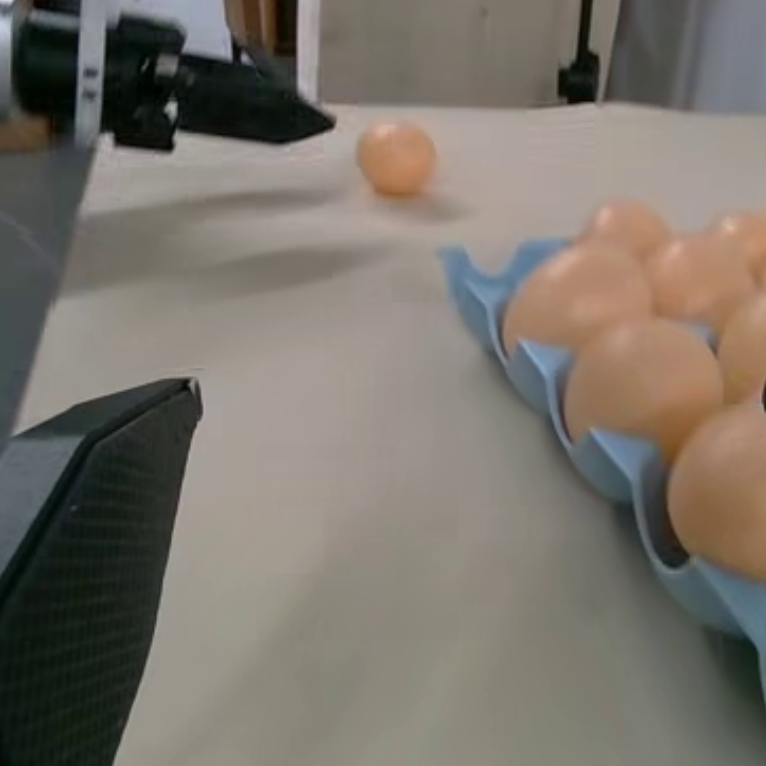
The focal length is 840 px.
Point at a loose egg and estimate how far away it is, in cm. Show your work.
Position in the image: (396, 155)
Opposite edges: (358, 159), (436, 159)
Apparent size = 436 - 358 = 78 px
Real size: about 4.2 cm
Distance = focal length * real size / apparent size = 840 * 4.2 / 78 = 45.2 cm
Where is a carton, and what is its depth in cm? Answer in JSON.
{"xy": [618, 464], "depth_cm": 20.0}
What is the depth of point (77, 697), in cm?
6.7
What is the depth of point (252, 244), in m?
0.37
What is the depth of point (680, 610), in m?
0.20
